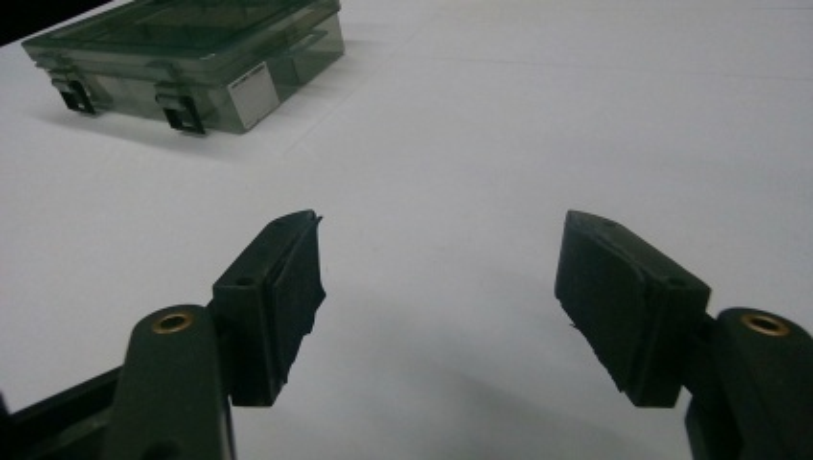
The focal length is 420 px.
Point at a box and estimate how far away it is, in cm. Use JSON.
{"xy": [192, 62], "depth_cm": 22.8}
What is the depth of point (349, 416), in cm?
12.9
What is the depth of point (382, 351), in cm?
14.4
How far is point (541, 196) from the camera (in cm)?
19.0
